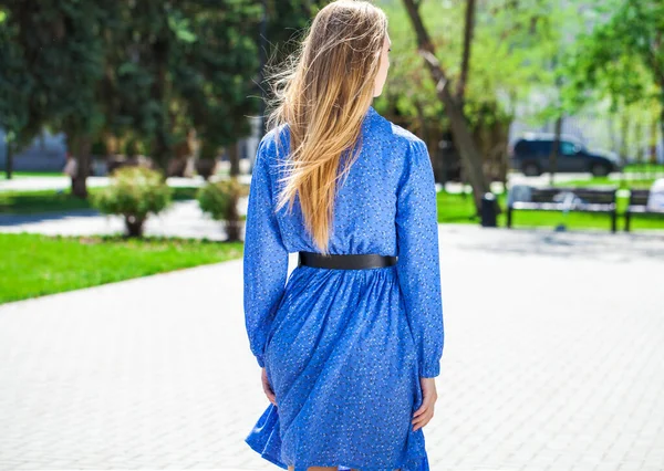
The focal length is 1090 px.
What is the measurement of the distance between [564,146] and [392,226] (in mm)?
53947

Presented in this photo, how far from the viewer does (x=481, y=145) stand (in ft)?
141

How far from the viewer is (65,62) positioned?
25828 mm

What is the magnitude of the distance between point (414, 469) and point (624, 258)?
506 inches

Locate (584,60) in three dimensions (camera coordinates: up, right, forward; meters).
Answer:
(4.38, 6.31, 27.27)

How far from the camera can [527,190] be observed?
866 inches

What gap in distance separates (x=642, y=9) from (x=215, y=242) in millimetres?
14410

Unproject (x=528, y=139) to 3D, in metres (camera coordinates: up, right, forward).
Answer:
(4.77, 9.80, 54.47)

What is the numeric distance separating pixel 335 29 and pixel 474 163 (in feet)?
67.7

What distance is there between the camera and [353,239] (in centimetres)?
300

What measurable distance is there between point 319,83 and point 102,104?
26.9 meters

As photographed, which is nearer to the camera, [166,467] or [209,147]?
[166,467]

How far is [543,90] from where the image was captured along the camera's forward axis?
3903 cm

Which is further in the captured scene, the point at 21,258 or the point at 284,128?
the point at 21,258

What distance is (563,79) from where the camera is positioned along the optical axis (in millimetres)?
35531

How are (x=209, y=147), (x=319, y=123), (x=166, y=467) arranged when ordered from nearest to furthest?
(x=319, y=123) < (x=166, y=467) < (x=209, y=147)

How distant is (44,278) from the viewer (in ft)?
39.6

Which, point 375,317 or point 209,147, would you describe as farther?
point 209,147

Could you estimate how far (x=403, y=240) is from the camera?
3.02m

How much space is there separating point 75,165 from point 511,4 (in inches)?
534

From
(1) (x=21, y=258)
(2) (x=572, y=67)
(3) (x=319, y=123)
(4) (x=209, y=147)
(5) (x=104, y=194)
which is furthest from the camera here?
(4) (x=209, y=147)

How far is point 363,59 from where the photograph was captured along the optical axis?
2.93 metres

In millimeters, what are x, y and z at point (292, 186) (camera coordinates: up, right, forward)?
(134, -107, 2971)
